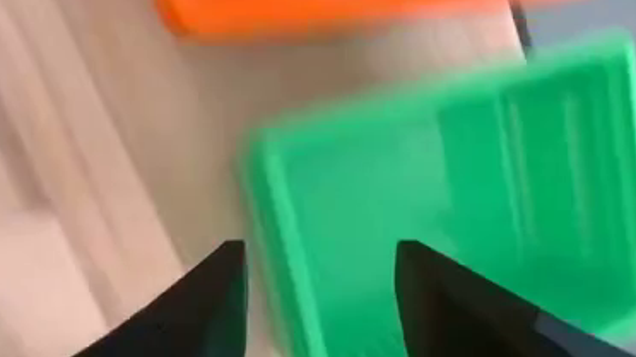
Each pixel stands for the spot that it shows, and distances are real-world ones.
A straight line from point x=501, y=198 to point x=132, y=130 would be 28.5 centimeters long.
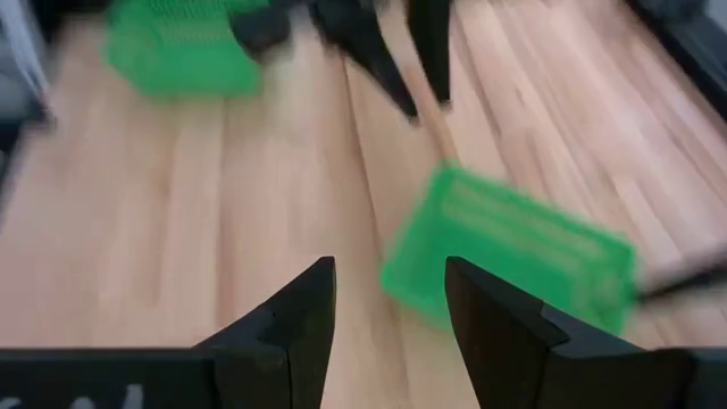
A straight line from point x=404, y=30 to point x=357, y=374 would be 39.2 centimeters long.
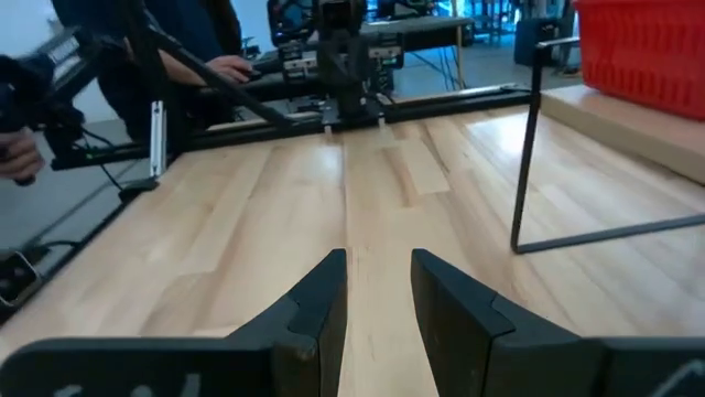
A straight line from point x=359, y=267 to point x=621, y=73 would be 24.9 centimeters long.
